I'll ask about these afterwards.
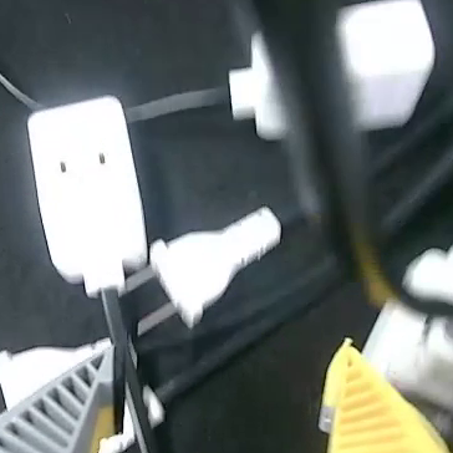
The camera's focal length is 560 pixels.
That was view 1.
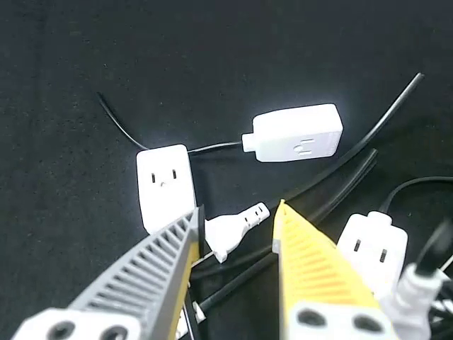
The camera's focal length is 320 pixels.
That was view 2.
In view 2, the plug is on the right.
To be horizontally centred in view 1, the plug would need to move right.
